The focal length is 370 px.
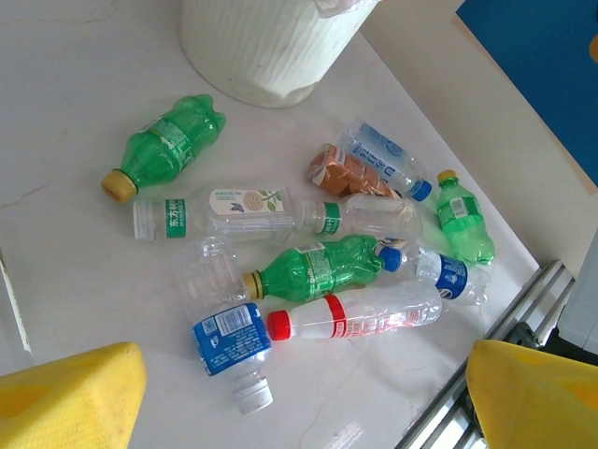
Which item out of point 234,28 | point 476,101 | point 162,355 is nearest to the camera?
point 162,355

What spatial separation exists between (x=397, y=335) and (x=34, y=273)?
1.303 ft

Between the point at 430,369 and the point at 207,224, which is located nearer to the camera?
the point at 207,224

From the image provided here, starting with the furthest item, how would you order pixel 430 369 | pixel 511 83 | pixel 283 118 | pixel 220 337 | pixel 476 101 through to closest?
1. pixel 476 101
2. pixel 511 83
3. pixel 283 118
4. pixel 430 369
5. pixel 220 337

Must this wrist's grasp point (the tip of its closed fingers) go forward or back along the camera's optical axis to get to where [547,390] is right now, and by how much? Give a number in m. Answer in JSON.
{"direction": "back", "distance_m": 0.028}

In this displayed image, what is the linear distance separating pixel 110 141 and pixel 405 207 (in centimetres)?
36.9

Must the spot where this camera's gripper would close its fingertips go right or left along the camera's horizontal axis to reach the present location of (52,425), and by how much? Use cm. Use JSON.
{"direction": "left", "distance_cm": 4.4}

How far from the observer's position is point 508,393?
3.03 inches

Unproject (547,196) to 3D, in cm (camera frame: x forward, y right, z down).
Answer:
(67.8, 46.1, -5.0)

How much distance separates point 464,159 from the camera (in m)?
0.771

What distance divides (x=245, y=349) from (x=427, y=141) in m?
0.530

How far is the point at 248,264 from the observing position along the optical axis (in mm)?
416

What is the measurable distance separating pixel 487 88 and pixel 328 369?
1.971ft

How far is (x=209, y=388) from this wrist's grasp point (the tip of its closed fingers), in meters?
0.291

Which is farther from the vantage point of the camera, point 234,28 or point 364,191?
point 364,191

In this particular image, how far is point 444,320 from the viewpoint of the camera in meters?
0.505

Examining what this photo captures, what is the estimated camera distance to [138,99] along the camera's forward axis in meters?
0.452

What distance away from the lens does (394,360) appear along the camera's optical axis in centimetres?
44.4

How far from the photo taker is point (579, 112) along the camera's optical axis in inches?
23.58

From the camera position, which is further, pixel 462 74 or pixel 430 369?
pixel 462 74

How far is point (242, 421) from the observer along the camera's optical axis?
34.3cm

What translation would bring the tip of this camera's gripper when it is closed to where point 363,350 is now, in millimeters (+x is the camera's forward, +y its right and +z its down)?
(337, 73, 113)

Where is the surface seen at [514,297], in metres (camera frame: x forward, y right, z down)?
(0.592, 0.349, 0.120)

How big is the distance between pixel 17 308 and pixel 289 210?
259 mm

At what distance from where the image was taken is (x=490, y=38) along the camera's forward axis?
2.158ft

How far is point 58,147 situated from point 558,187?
773 millimetres

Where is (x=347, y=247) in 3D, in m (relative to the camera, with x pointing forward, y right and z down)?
(0.412, 0.053, 0.026)
